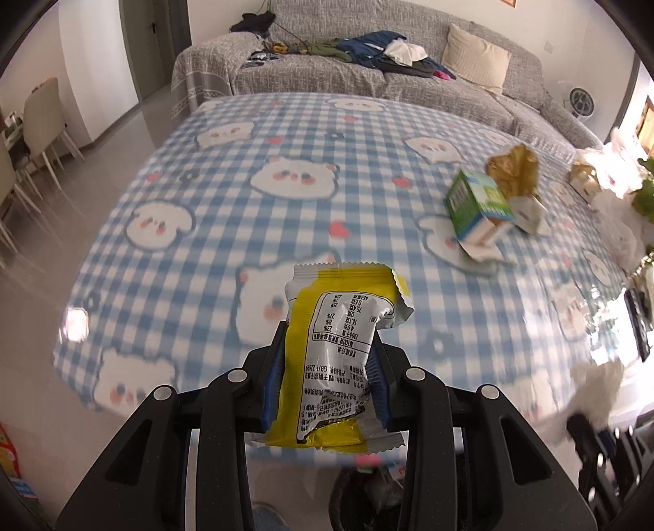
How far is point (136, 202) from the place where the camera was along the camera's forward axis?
0.258 m

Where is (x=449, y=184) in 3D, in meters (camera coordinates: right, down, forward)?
(0.165, -0.110, 0.301)

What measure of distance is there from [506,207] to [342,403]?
0.255m

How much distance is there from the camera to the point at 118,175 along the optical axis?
1.286m

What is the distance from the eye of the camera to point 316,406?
8.0cm

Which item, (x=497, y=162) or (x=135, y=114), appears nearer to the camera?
(x=497, y=162)

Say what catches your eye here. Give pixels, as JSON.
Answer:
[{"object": "bin", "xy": [368, 496]}]

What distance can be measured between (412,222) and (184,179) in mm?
288

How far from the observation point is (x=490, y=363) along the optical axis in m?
0.174

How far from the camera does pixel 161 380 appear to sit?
0.501 ft

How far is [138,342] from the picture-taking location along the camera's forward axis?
166 mm

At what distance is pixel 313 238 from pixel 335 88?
2.964 feet

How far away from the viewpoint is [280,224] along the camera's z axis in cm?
24.2

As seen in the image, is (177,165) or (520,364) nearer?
(520,364)

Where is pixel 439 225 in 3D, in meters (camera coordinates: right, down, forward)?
(0.123, -0.044, 0.255)

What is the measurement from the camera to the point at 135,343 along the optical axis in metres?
0.166

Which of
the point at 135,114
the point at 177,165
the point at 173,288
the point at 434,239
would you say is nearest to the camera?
the point at 173,288

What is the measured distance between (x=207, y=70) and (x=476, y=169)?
41.73 inches
